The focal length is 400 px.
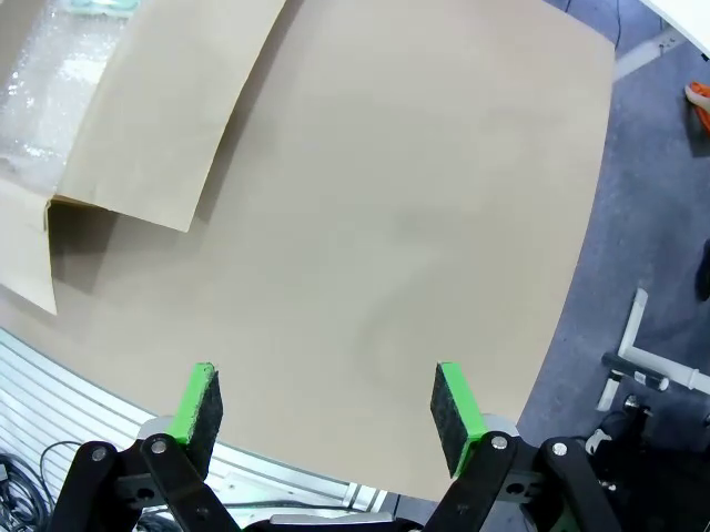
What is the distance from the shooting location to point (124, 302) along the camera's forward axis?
37.1 cm

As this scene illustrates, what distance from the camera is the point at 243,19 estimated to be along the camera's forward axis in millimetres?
315

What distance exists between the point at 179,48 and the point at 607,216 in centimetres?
149.1

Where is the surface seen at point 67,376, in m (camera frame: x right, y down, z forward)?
(-0.475, 0.169, 0.523)

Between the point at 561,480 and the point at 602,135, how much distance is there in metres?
0.435

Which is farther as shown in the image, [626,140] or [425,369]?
[626,140]

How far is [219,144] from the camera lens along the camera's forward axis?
14.43 inches

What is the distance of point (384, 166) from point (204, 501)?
13.47 inches

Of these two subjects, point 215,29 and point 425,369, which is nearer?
point 215,29

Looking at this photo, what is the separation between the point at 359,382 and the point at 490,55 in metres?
0.371

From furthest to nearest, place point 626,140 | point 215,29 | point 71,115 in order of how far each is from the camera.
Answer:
point 626,140
point 71,115
point 215,29

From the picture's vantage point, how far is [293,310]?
37.8 centimetres

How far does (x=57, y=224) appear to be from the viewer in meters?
0.363

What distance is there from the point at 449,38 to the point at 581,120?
174 mm

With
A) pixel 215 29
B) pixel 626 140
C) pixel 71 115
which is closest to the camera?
pixel 215 29

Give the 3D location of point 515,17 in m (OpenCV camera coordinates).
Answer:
(0.184, -0.296, 0.370)

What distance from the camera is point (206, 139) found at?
33.0cm

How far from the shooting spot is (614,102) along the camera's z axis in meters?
1.277

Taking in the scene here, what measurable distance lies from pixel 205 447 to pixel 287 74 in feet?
1.183

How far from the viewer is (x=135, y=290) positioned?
371 millimetres

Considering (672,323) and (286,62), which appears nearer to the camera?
(286,62)

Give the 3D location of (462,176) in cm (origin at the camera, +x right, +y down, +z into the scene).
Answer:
(10.4, -9.5, 37.7)

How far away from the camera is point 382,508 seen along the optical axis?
22.14 inches
